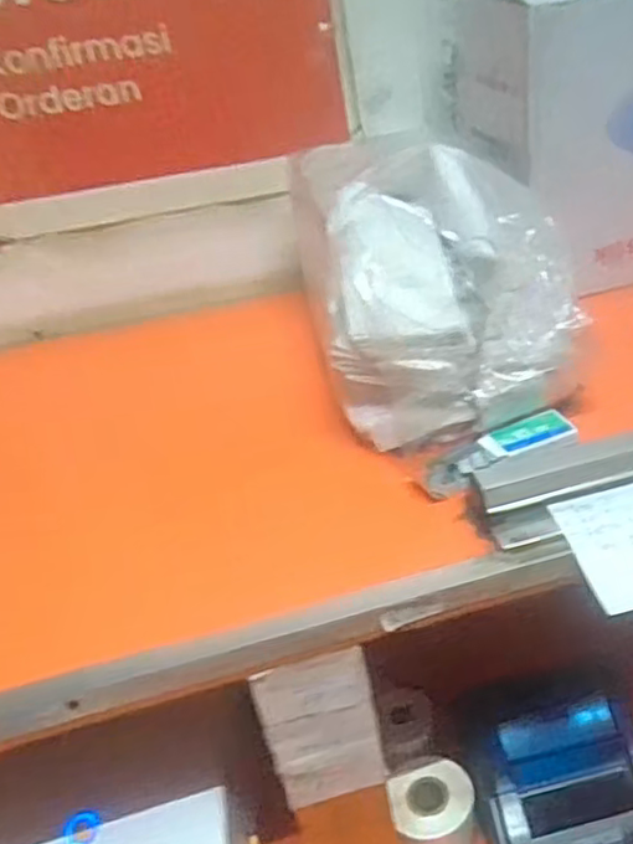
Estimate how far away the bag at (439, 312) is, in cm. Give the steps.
Edges: (404, 133), (478, 435)
Real size ~ 20.1 cm
Size in pixels = sqrt((478 - 404)**2 + (435 - 133)**2) = 311 px
Focal length ~ 790 px
Distance from the camera = focal length * real size / size in pixels = 790 * 20.1 / 311 = 51.1 cm
